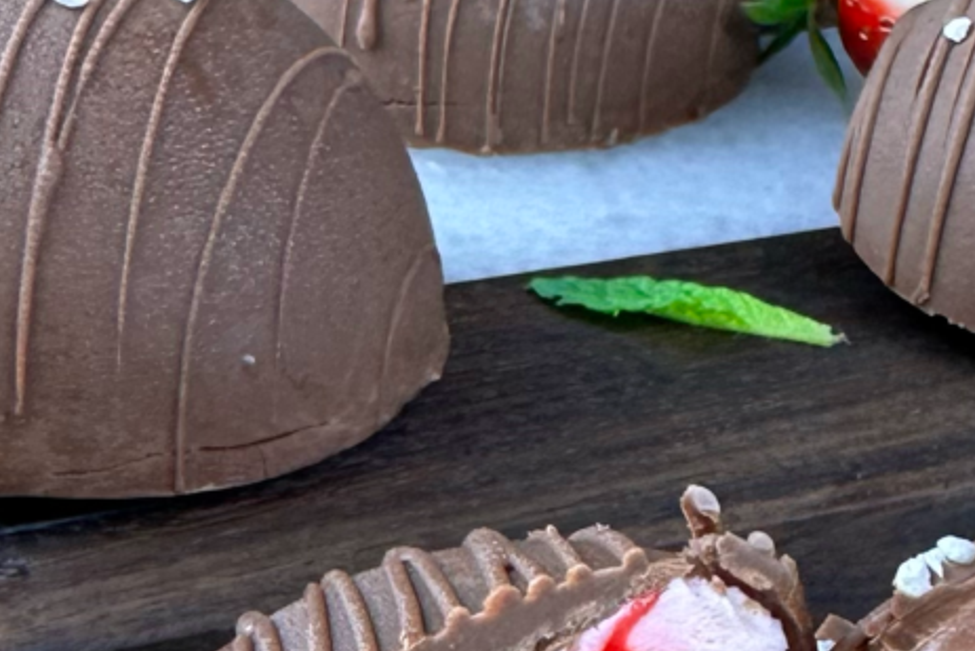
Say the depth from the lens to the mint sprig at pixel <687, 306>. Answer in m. 0.390 m
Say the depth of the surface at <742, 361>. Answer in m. 0.384 m
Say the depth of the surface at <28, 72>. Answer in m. 0.343 m
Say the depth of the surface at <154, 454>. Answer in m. 0.347 m
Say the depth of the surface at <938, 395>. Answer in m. 0.379 m
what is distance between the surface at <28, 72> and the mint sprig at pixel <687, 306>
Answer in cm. 7.5 cm
